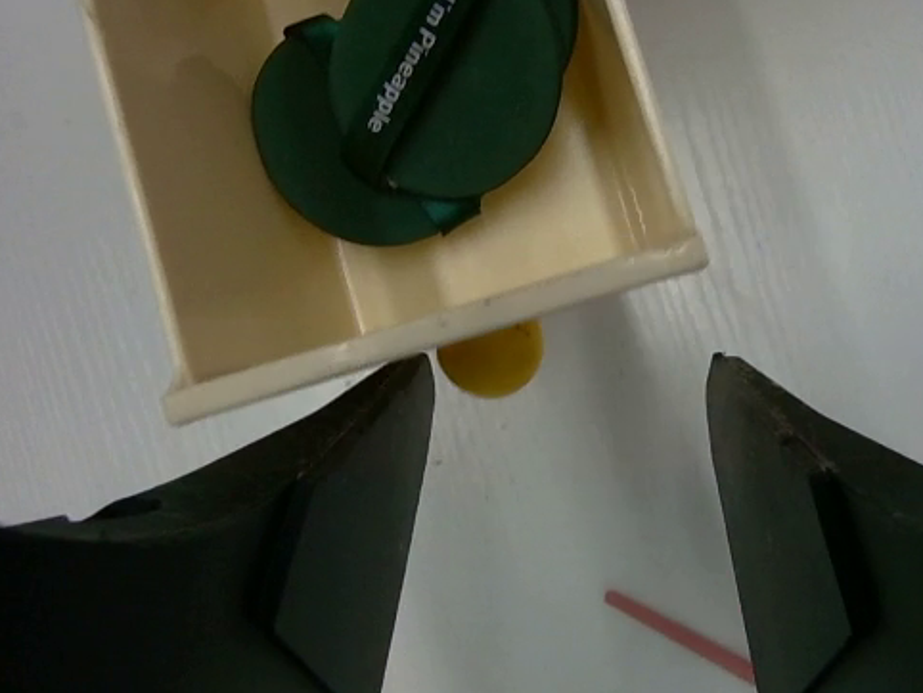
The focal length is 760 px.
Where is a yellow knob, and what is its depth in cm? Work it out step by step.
Pixel: (491, 358)
Edges: (451, 378), (542, 350)
Apparent size = √((542 − 451)² + (378 − 350)²) = 95 px
Physical size ≈ 1.9 cm
Distance = focal length × physical size / apparent size = 760 × 1.9 / 95 = 15.2 cm
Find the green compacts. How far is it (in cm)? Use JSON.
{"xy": [427, 58], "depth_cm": 13.6}
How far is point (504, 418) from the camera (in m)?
0.25
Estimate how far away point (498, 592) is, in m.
0.24
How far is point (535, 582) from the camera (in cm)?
24.2
